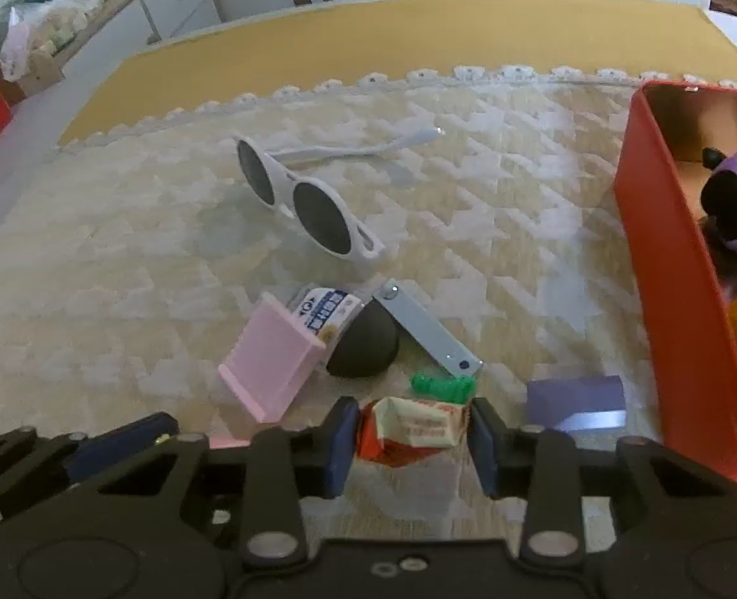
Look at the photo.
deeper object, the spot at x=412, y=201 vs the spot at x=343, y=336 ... spot at x=412, y=201
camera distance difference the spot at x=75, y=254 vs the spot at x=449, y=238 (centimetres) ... 6
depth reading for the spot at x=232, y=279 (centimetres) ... 24
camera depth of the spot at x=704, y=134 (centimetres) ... 19
